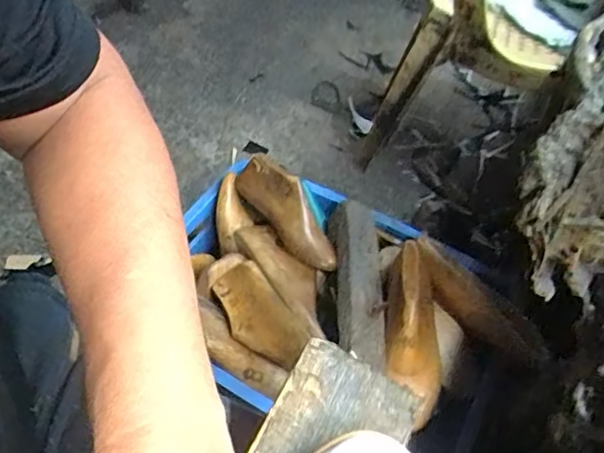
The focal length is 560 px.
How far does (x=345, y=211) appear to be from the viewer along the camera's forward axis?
82.7cm

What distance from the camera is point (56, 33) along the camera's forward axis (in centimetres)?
29.7

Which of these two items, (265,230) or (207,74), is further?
(207,74)

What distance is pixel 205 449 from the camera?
0.24 m

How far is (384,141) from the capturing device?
1251 millimetres

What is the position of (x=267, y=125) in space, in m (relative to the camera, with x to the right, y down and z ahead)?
(-0.086, -0.254, 1.395)

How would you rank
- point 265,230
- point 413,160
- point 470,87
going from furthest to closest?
point 470,87
point 413,160
point 265,230

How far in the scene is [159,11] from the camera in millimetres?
1534

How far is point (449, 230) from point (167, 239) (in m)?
1.01

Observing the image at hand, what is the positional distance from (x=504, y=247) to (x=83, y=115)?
3.413ft

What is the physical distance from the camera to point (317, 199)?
2.963 ft

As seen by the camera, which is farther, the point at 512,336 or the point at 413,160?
the point at 413,160

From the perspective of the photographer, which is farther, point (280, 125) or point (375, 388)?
point (280, 125)

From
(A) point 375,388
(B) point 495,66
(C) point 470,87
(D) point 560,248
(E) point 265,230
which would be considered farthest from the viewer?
(C) point 470,87

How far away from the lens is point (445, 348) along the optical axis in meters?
0.78

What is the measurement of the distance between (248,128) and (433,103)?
0.48m

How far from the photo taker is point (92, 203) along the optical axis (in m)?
0.30

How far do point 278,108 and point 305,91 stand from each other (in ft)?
0.29

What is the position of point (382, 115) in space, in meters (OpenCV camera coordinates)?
(0.178, -0.247, 1.241)

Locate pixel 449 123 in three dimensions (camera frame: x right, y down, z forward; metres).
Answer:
(0.367, -0.259, 1.407)

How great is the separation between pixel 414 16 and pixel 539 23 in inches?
26.38

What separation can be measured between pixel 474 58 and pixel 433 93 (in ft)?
1.64

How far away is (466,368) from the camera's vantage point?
0.75 m
